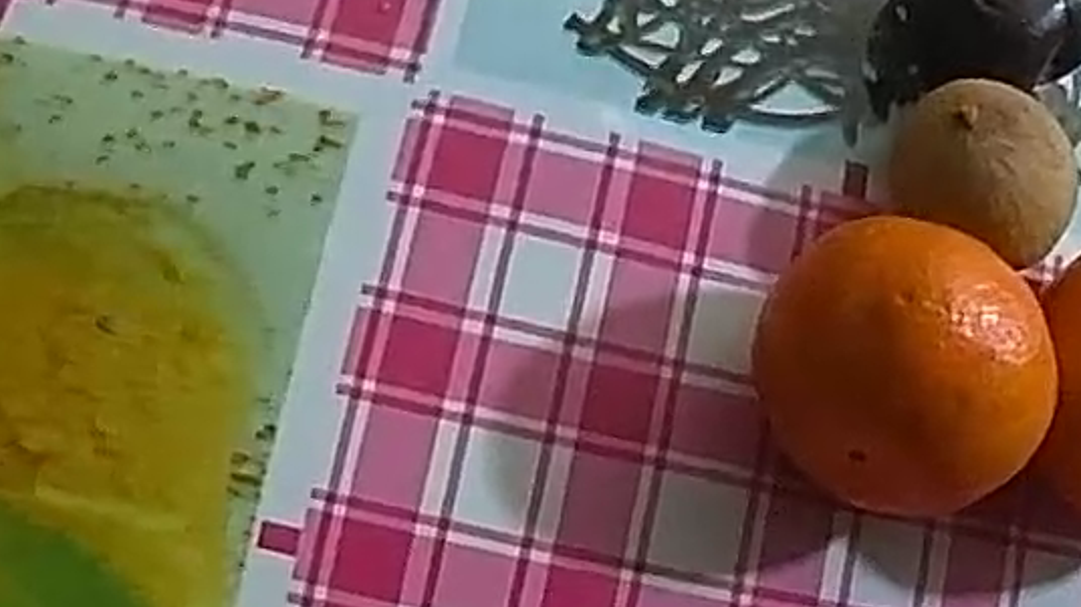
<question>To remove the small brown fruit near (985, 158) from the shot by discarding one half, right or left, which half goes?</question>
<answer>Right.</answer>
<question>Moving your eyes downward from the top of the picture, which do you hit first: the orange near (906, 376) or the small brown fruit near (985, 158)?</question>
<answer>The small brown fruit.</answer>
